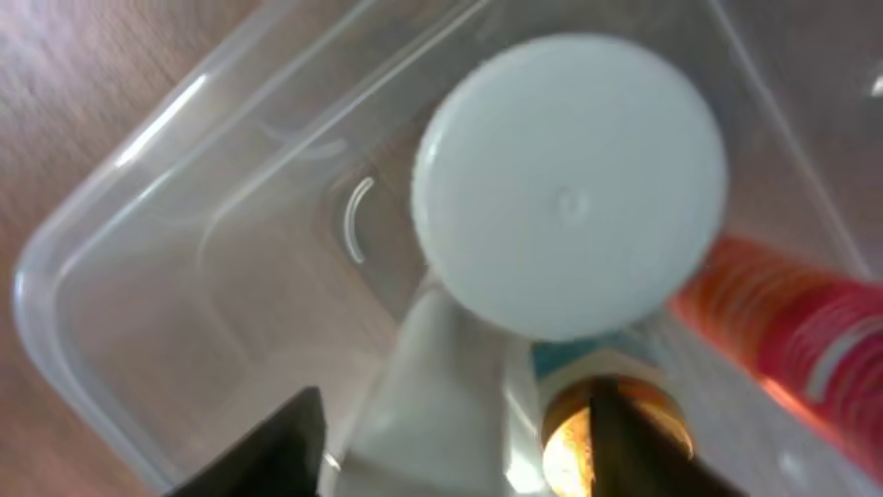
Which side of the red tube is its near side to the gripper, right or left, as the camera sees it? Format: JSON -> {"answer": "left"}
Panning a tight window horizontally from the red tube toward the small amber-topped bottle at (567, 452): is that a pan to the right or left? Format: JSON -> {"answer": "left"}
If the camera focused exactly on the red tube, would the small amber-topped bottle at (567, 452) be blurred because it lies in front of the focus or behind the focus? Format: JSON -> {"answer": "behind the focus"}
If the camera moved only as far as the red tube is away, would it still fall short of the small amber-topped bottle at (567, 452)? Format: JSON -> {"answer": "yes"}
